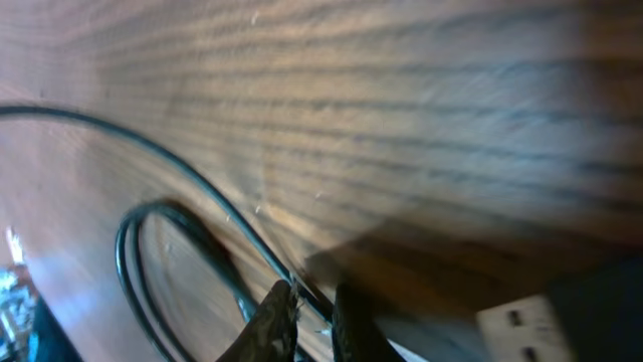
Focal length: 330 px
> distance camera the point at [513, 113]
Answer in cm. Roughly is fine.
6 cm
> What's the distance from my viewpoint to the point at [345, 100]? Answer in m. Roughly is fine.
0.08 m
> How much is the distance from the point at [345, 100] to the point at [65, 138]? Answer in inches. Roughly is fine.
9 in
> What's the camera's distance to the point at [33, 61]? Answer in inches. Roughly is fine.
9 in
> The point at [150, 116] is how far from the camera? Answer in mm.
139 mm
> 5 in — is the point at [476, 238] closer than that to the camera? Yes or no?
Yes
